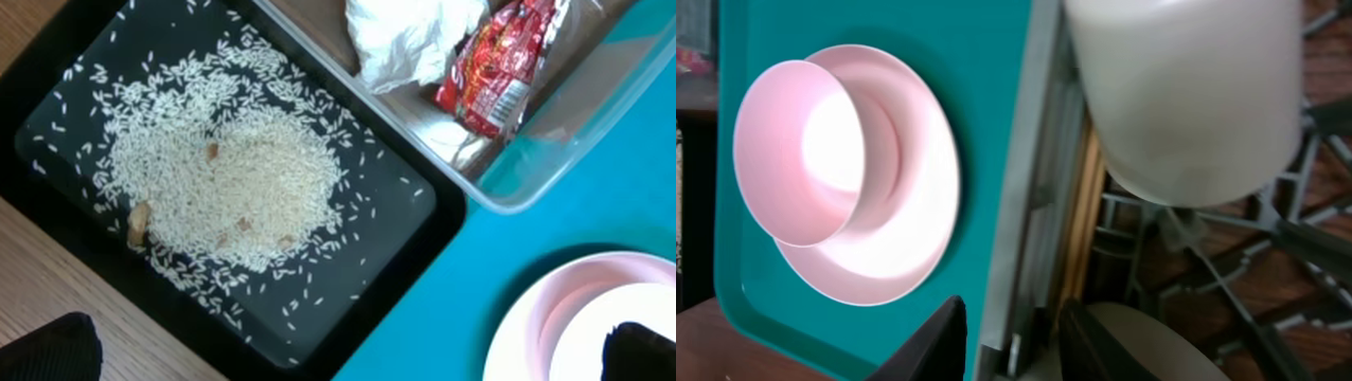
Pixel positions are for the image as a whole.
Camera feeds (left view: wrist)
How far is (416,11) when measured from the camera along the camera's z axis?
30.3 cm

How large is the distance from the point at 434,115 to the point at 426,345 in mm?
160

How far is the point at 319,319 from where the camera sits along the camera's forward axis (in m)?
0.374

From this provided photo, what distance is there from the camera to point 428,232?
0.366 m

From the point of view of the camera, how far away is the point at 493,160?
35.6 cm

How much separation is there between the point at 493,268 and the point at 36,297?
31.5 centimetres

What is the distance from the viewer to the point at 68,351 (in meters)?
0.089

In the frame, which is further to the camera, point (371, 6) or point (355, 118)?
point (355, 118)

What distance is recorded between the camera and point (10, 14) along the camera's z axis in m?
0.348

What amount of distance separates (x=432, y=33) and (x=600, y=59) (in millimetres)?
110

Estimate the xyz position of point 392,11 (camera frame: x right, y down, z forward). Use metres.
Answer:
(0.032, -0.105, 0.304)

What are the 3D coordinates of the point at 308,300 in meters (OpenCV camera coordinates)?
(-0.020, 0.075, 0.372)

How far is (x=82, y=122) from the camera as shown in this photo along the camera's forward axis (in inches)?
13.91

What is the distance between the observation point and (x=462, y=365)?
1.242ft

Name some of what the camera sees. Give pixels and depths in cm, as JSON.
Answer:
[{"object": "tissue", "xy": [410, 11], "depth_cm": 30.3}]

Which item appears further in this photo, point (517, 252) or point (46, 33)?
point (517, 252)

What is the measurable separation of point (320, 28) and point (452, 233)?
164 millimetres

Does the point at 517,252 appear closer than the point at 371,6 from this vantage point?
No
